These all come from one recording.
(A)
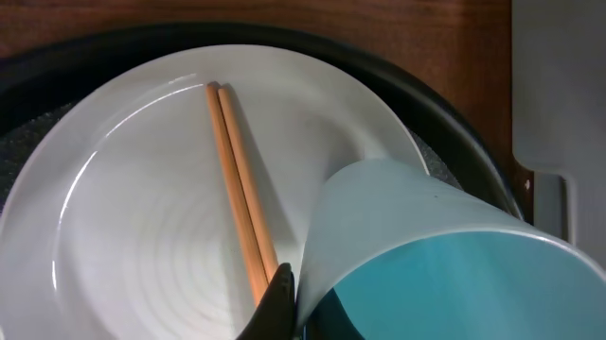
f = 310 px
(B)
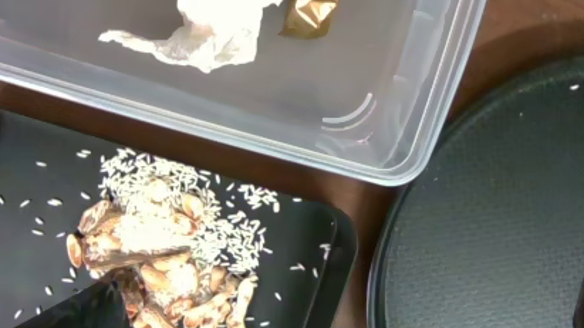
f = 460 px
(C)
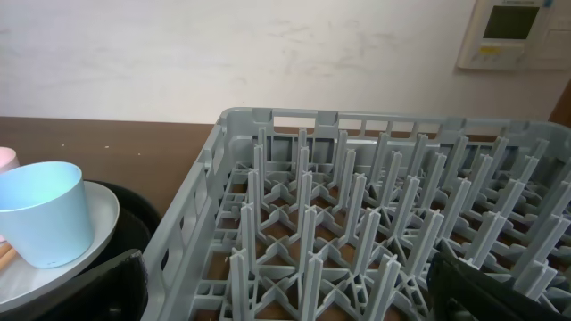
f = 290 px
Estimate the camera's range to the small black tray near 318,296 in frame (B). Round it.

About 34cm

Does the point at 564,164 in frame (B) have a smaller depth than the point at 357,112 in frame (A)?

No

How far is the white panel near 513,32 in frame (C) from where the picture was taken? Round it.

About 54cm

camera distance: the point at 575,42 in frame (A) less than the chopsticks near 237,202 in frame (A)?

No

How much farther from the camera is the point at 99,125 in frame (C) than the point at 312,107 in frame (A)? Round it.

46cm

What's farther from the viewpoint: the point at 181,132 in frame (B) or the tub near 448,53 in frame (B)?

The point at 181,132 in frame (B)

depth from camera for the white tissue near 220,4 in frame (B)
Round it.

About 27cm

